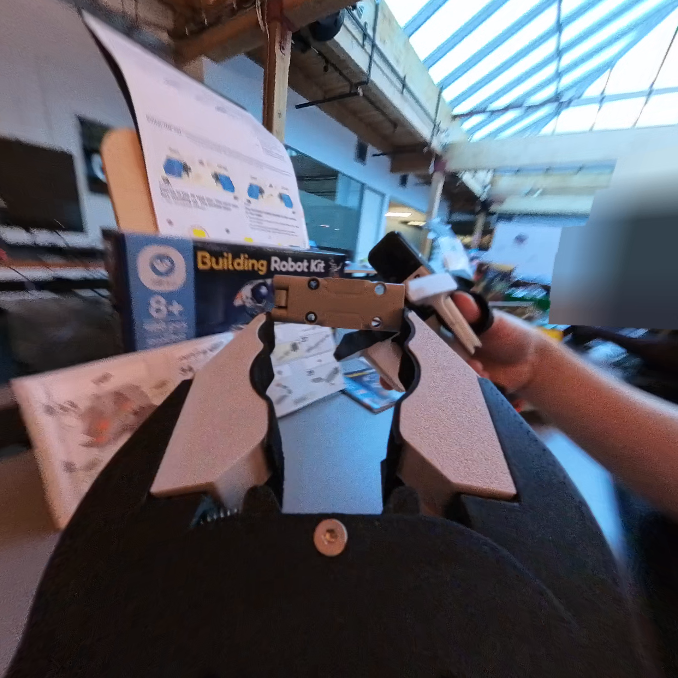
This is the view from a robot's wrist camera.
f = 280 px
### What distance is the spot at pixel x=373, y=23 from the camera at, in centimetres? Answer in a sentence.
The spot at pixel x=373, y=23 lies at roughly 357.2 centimetres from the camera.

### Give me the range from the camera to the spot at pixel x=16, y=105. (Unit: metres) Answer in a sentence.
The camera is separated from the spot at pixel x=16, y=105 by 2.805 metres.

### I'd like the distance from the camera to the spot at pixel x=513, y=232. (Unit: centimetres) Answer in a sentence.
The spot at pixel x=513, y=232 has a depth from the camera of 353.4 centimetres.

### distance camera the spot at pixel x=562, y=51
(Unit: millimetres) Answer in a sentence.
Along the camera's viewing axis, the spot at pixel x=562, y=51 is 4824 millimetres out.

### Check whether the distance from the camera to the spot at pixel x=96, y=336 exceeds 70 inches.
Yes.

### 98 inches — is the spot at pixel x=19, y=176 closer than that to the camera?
Yes.

